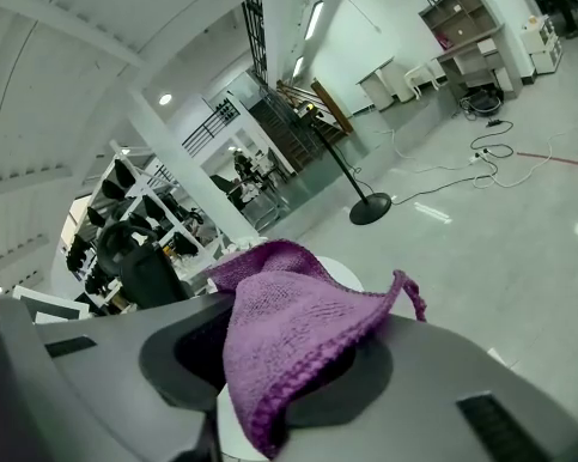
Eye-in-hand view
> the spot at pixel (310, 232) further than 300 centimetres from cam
No
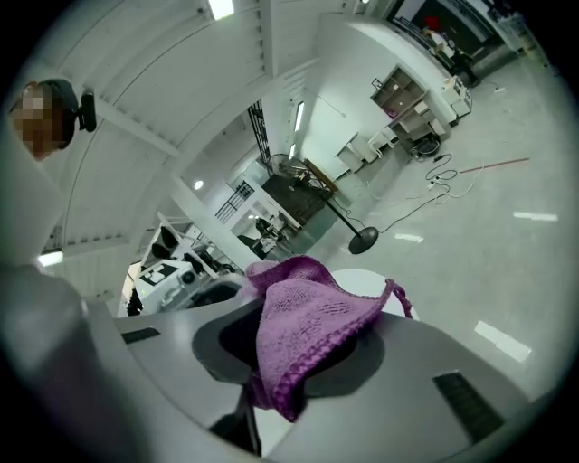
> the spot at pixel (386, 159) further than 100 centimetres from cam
Yes
